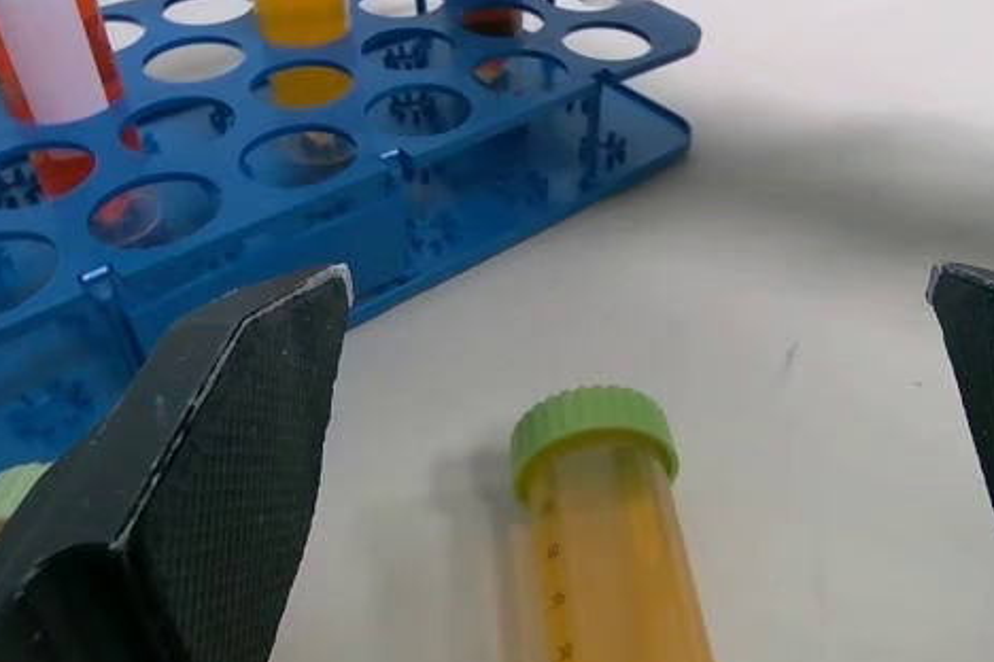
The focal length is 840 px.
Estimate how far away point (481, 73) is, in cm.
24.7
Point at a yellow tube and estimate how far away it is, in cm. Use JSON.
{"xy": [629, 648], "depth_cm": 13.4}
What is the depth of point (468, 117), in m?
0.222
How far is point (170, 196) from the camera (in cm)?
20.2
